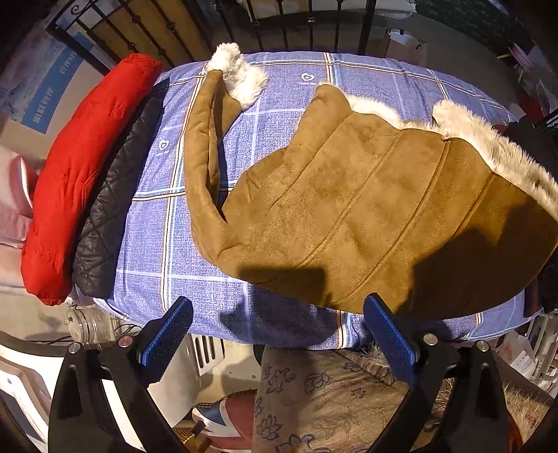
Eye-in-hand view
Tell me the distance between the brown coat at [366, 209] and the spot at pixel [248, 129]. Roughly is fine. 0.27 m
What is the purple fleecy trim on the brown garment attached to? The fleecy trim is cream-coloured, not purple, and it runs along the edges of the brown garment.
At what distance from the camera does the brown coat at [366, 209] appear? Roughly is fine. 0.21 m
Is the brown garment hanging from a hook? No, it is lying on a blue checked surface.
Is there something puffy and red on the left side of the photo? Yes, there is.
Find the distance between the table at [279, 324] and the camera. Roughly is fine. 0.31 m
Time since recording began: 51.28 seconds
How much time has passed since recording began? 51.28 seconds have passed since recording began.
